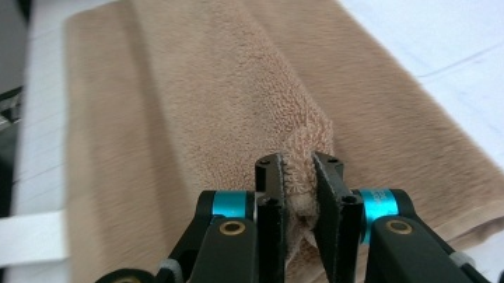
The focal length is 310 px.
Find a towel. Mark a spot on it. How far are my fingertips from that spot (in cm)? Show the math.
Where the fingertips would meet: at (288, 185), depth ~ 11.2 cm
Towel: at (199, 90), depth ~ 19.4 cm
Forward = object depth - fingertip depth = 19.4 - 11.2 = 8.2 cm
Right of the fingertips ~ -5.0 cm
Down from the fingertips ~ -5.6 cm
Straight-line distance = sqrt(forward**2 + right**2 + down**2) = sqrt(8.2**2 + (-5.0)**2 + (-5.6)**2) = 11.1 cm
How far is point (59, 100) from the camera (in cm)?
26.1
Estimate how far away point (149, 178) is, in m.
0.191
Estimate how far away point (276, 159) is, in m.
0.108
